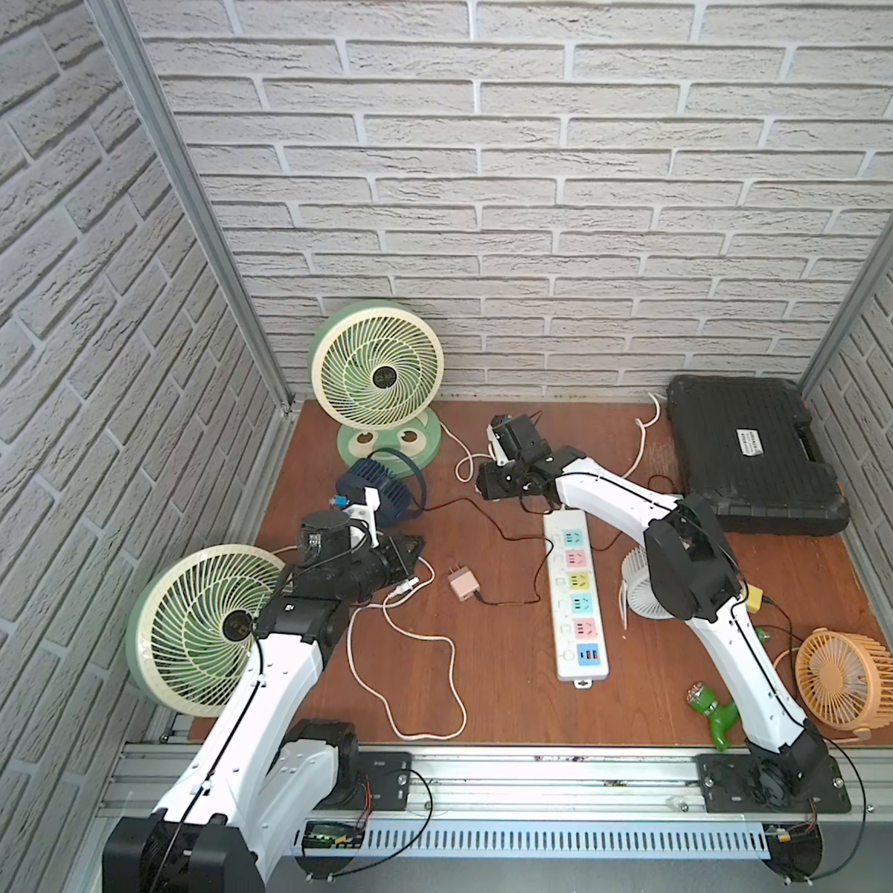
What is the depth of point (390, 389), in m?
0.96
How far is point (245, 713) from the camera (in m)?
0.48
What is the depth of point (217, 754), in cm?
44.7
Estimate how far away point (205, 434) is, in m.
0.97
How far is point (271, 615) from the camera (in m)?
0.58
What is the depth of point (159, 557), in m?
0.85
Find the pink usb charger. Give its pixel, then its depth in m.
(463, 580), 0.926 m
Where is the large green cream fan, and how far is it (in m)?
(193, 626), 0.722 m
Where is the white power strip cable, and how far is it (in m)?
(648, 425), 1.189 m
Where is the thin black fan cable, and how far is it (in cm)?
(448, 504), 102.0 cm
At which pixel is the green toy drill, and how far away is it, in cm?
(695, 692), 80.5 cm
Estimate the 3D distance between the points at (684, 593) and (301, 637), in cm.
41.7
